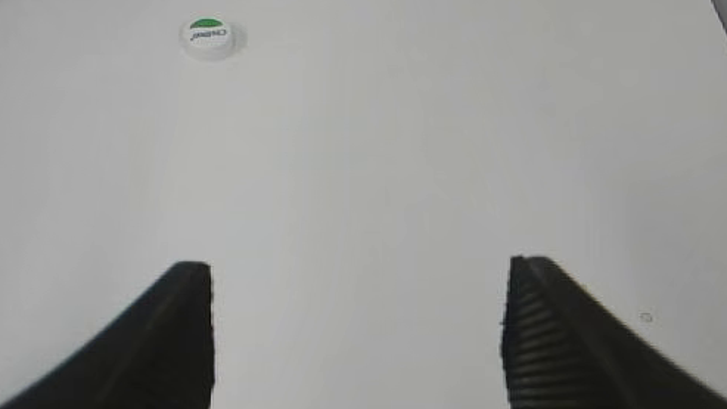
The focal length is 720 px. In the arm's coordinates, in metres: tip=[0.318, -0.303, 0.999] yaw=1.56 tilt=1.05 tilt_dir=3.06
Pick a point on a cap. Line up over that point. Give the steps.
Cap: at (211, 37)
Going straight down, the gripper lands: below the image
Gap right in the image ≈ -0.066 m
Gap up in the image ≈ 0.309 m
Image right, in the arm's axes = (cos(yaw), sin(yaw)) = (cos(1.56), sin(1.56)) = (0.011, 1.000)
Image up, in the arm's axes = (-sin(yaw), cos(yaw)) = (-1.000, 0.011)
Move = gap right × image right + gap up × image up = -0.066 × (0.011, 1.000) + 0.309 × (-1.000, 0.011) = (-0.310, -0.063) m
New position = tip + move = (0.318, -0.303) + (-0.310, -0.063) = (0.008, -0.366) m
Length of the move = √((-0.310)² + (-0.063)²) = 0.316 m
Already lined up (within 0.02 m)? 0.316 ≥ 0.02, so no
